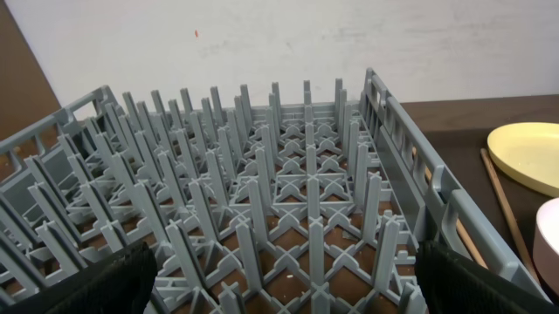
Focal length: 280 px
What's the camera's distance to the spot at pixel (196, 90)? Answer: 59.6 centimetres
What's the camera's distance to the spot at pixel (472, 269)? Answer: 7.0 centimetres
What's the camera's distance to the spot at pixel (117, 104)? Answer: 52.6 centimetres
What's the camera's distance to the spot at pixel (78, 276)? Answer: 6.9 centimetres
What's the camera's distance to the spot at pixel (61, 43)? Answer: 55.7 centimetres
